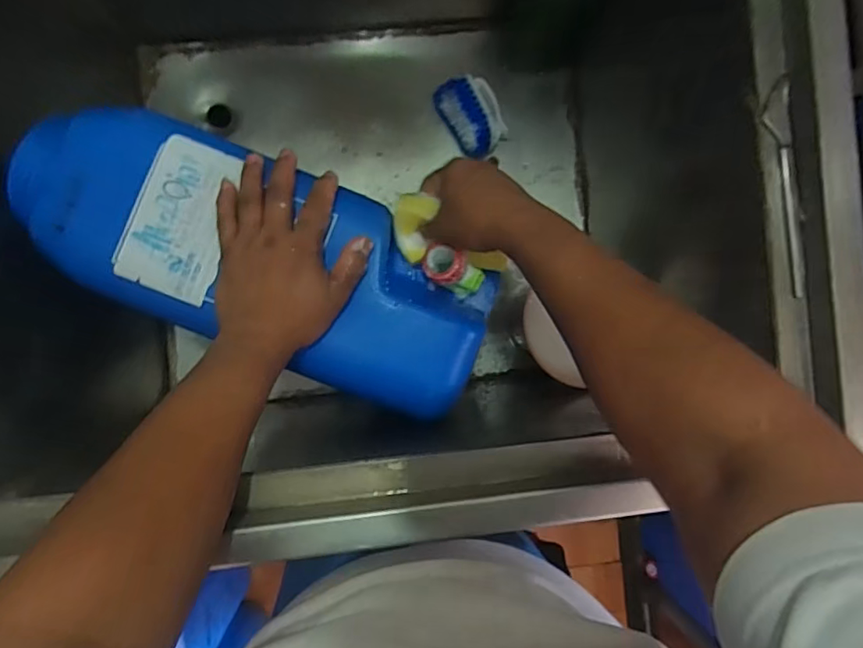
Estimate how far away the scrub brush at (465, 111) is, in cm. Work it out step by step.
Edge pixels: (447, 79), (493, 152)
Actual size across the view ≈ 12.0 cm
Apparent size = √((493 − 447)² + (152 − 79)²) = 86 px
Focal length ≈ 540 px
Distance = focal length × actual size ÷ apparent size = 540 × 12.0 ÷ 86 = 75.3 cm
